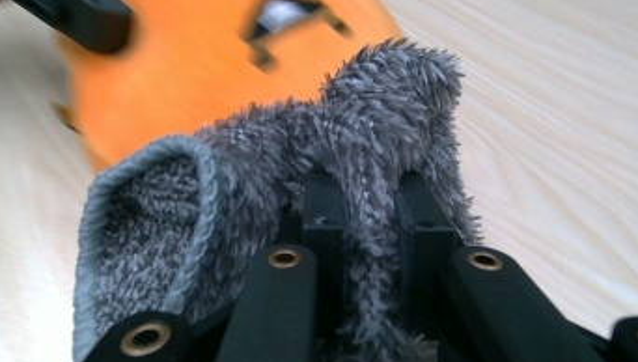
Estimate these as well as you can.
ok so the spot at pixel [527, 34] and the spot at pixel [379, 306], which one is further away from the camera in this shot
the spot at pixel [527, 34]
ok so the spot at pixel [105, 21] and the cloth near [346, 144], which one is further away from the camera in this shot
the spot at pixel [105, 21]
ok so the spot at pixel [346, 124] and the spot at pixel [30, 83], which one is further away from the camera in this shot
the spot at pixel [30, 83]
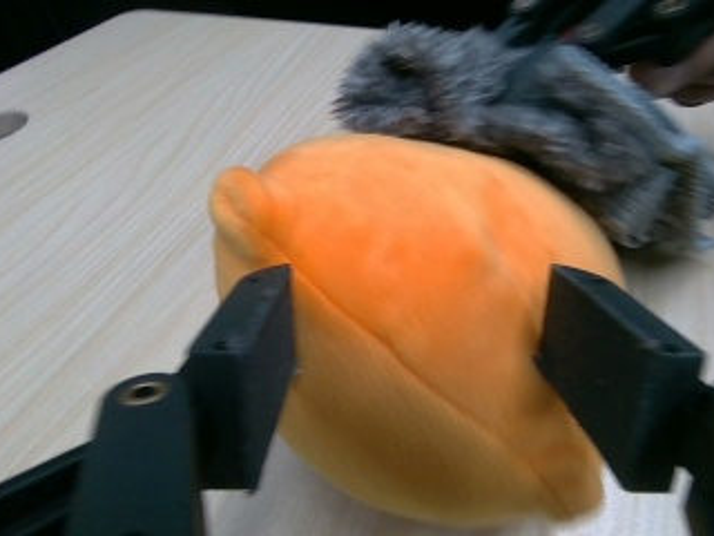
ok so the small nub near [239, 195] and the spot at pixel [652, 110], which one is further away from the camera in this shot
the spot at pixel [652, 110]
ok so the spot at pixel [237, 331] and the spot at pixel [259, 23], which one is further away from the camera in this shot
the spot at pixel [259, 23]
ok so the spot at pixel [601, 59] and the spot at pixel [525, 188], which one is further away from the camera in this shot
the spot at pixel [601, 59]
